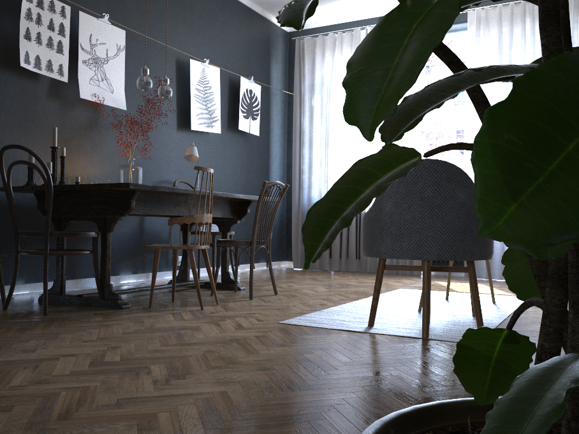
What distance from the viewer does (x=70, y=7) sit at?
4148 millimetres

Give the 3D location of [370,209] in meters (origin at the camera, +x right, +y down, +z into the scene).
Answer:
(0.40, -0.03, 2.75)

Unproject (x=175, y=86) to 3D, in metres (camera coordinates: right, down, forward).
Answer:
(-1.06, -1.21, 5.28)

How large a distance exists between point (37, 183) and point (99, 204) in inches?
34.5

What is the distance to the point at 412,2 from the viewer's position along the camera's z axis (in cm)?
40

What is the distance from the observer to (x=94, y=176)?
176 inches

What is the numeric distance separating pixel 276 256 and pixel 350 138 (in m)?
1.67

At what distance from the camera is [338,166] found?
6.54 meters

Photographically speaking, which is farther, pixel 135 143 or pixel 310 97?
pixel 310 97

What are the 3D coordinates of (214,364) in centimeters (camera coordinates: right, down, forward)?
(-27, 53, 201)

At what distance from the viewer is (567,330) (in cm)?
51

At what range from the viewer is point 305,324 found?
9.40 ft

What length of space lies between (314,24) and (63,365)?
582cm

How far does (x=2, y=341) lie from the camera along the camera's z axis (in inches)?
93.3

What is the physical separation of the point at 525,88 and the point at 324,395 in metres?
1.46

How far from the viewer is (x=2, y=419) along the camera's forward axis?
1.43 meters

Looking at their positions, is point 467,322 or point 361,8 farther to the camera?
point 361,8

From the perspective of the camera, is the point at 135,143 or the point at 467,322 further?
the point at 135,143

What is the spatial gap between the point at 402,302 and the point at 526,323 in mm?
932

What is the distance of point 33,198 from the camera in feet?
13.1

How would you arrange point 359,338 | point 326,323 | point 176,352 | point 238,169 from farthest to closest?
point 238,169
point 326,323
point 359,338
point 176,352

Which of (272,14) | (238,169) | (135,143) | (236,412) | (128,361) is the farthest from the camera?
(272,14)

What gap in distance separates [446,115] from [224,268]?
333 centimetres
